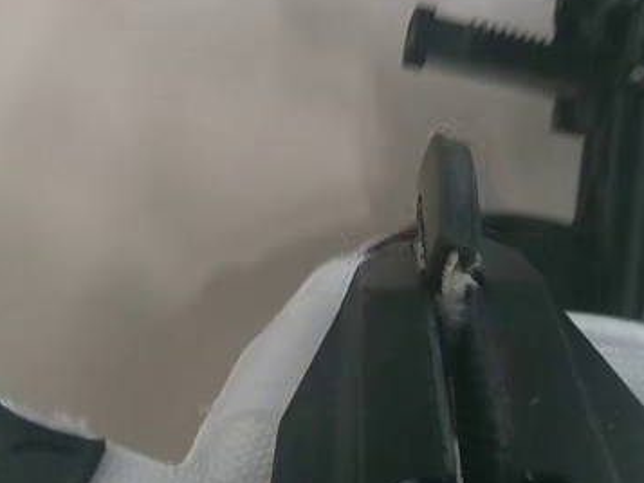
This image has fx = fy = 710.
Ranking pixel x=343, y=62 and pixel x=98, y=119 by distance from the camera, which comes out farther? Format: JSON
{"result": "pixel x=343, y=62"}
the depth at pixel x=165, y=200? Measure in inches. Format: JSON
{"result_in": 5.5}
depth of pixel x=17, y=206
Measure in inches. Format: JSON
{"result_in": 5.0}
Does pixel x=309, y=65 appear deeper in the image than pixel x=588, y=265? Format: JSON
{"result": true}
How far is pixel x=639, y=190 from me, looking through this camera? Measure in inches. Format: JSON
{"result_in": 5.2}
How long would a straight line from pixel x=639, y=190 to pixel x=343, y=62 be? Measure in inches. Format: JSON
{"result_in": 3.4}
